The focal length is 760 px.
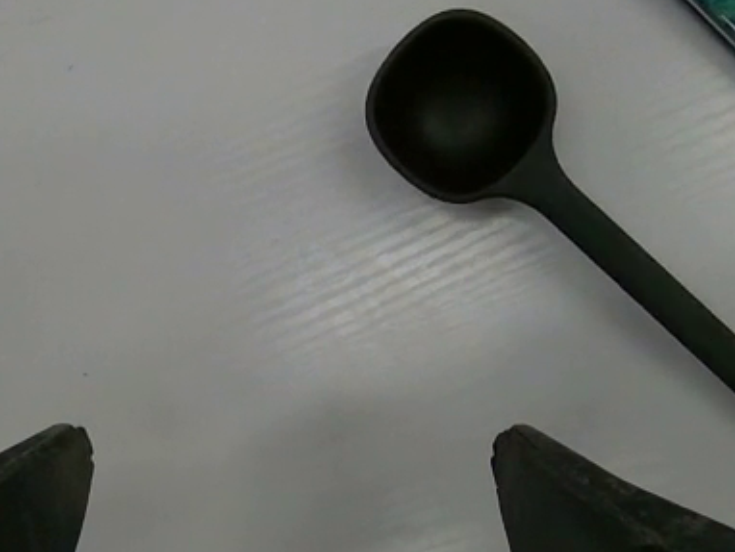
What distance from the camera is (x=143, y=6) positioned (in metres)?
0.251

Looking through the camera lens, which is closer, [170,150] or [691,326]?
[691,326]

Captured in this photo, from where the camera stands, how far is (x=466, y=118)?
218 mm

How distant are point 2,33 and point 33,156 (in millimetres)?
45

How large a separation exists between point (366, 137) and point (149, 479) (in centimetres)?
13.2

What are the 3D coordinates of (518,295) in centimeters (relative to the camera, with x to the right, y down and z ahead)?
(4.4, 0.6, 22.3)

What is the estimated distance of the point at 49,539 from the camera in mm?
121

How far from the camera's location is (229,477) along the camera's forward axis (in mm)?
238

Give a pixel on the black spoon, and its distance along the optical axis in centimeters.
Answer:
[460, 104], 21.8 centimeters

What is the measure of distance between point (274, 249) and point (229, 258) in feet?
0.050

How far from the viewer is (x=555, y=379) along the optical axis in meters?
0.220

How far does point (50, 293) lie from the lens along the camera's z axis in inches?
9.99

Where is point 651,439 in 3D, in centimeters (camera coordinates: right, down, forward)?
(8.0, 4.6, 21.4)

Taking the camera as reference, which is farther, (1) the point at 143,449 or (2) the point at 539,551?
(1) the point at 143,449

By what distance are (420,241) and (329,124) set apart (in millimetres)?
46

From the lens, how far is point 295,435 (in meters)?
0.234

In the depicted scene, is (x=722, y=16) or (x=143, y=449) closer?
(x=722, y=16)

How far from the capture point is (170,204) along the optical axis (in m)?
0.246
